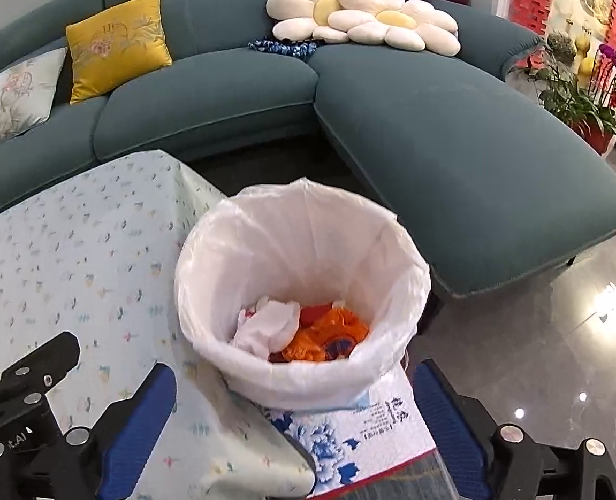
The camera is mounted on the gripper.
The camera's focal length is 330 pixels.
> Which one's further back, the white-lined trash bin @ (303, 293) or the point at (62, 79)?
It would be the point at (62, 79).
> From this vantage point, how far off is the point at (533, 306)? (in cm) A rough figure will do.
Depth: 82cm.
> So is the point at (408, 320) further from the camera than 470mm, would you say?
No
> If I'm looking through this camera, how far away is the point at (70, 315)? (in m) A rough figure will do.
The depth is 0.31m.
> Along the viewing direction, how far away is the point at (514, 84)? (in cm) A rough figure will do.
Approximately 125cm.
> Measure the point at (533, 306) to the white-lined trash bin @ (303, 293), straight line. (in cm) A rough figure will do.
That's roughly 76cm.
